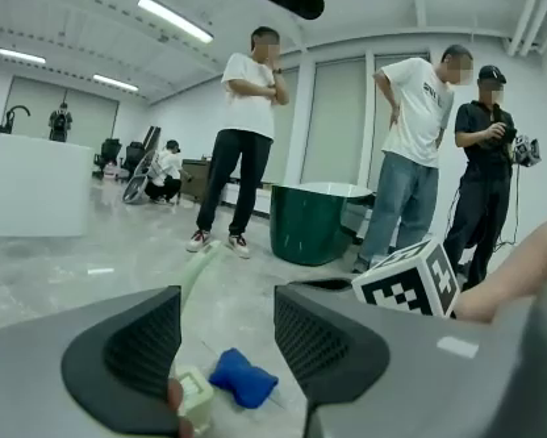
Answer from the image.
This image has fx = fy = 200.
For this image, determine the depth of point (279, 243).

Approximately 140 centimeters.

Estimate the distance that separates point (190, 355) and point (279, 243).

Approximately 99 centimeters.

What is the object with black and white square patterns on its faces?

A cube with fiducial markers

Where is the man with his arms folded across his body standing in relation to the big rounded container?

He is standing next to it, just to its left.

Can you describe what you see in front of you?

Your gripper's two dark jaws reach over a pale floor with a crumpled blue item on it, while several people stand or crouch around a bright white room.

Find the real distance, not the image one, between point (211, 36) and the dark green bin seen at (312, 221).

Approximately 283 centimeters.

